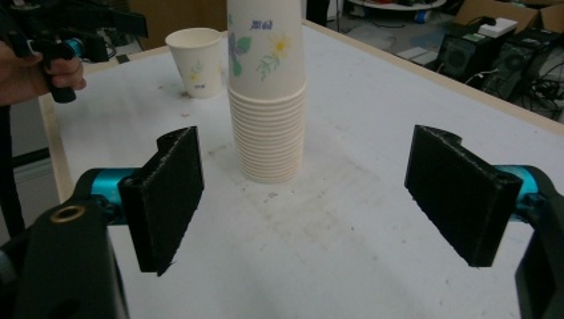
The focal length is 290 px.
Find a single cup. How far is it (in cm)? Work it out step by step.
Position in the image: (196, 60)
Opposite edges: (194, 28), (194, 97)
Apparent size = 97 − 28 = 69 px
Real size ≈ 9.9 cm
Distance from the camera = focal length × real size ÷ apparent size = 290 × 9.9 ÷ 69 = 41.6 cm
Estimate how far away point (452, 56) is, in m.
1.416
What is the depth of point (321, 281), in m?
0.226
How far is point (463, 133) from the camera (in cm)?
36.1
